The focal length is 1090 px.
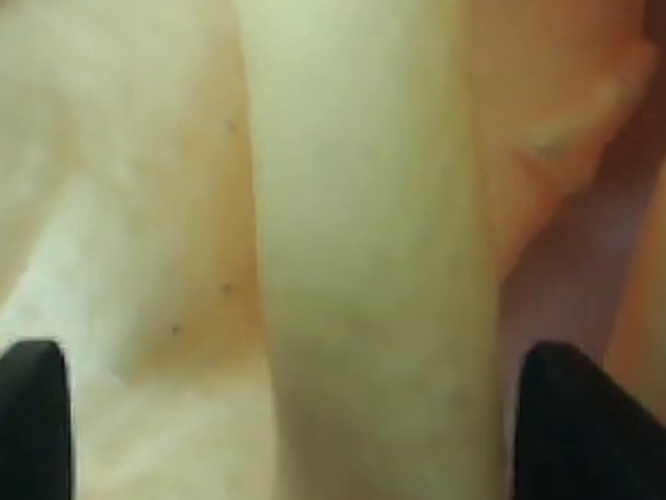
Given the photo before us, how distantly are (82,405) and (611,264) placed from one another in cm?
8.9

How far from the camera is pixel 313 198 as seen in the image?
0.112m

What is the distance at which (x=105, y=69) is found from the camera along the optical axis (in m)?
0.141

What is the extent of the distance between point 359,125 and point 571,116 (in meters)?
0.061

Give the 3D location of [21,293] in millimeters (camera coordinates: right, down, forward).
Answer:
(-39, 5, 138)

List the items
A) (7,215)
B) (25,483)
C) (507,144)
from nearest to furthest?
(25,483), (7,215), (507,144)

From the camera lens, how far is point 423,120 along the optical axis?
11.0cm

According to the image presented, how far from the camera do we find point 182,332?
0.141 meters

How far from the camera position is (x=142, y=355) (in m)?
0.141

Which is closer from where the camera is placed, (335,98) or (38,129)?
(335,98)

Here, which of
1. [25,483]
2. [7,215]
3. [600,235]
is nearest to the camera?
[25,483]

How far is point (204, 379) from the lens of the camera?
14.3 cm

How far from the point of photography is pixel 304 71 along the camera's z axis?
111mm

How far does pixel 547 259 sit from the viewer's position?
186 mm

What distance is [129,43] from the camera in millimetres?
143

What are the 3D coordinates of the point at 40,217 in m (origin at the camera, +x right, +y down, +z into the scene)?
(-0.037, -0.004, 0.136)

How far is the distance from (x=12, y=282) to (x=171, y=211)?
0.071 feet

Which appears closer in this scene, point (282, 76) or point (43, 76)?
point (282, 76)

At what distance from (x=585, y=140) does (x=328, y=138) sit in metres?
0.065

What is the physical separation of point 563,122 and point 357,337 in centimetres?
6.4

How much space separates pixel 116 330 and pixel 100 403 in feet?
0.033

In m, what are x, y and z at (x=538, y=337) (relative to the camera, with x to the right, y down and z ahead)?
(0.034, 0.014, 0.185)

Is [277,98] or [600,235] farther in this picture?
[600,235]
